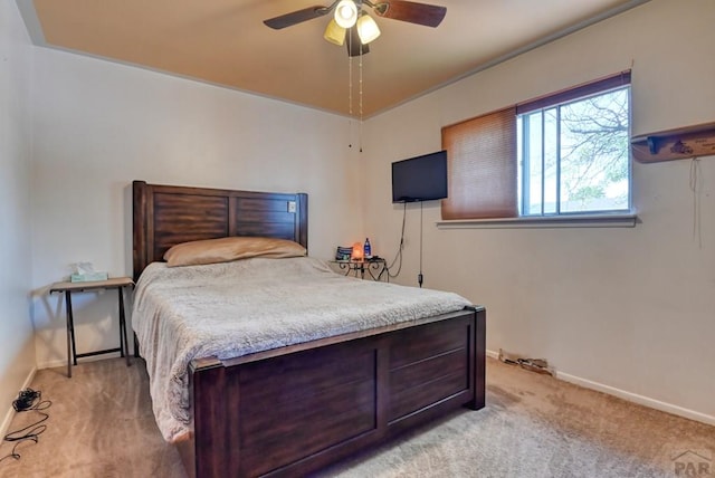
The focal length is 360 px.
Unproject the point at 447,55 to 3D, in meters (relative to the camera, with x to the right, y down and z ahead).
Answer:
(0.74, -1.51, 2.93)

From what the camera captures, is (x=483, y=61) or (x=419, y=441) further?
(x=483, y=61)

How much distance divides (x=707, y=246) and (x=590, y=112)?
3.66ft

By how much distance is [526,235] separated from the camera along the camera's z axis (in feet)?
9.39

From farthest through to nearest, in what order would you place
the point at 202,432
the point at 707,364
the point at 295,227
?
the point at 295,227 > the point at 707,364 > the point at 202,432

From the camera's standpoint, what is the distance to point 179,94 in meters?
3.38

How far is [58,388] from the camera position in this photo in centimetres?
251

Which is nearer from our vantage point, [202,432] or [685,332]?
[202,432]

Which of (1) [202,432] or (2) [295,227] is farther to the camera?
(2) [295,227]

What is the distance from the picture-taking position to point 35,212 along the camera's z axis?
9.18 ft

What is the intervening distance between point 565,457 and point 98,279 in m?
3.41

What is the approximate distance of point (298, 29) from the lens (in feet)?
8.36

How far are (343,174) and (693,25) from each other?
3271 mm

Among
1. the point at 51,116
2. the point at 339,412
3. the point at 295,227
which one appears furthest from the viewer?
the point at 295,227

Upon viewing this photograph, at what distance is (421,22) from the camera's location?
2062 mm

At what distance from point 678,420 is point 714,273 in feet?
2.83

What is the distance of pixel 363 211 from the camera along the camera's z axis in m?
4.66

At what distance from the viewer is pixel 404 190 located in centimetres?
390

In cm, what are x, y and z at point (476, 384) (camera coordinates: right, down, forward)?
(72, 89, 217)

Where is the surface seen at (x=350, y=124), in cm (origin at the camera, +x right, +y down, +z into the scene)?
(-9, -147, 459)

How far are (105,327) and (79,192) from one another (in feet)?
3.84

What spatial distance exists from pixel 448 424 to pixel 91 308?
299 centimetres

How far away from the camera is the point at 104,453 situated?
1742 millimetres
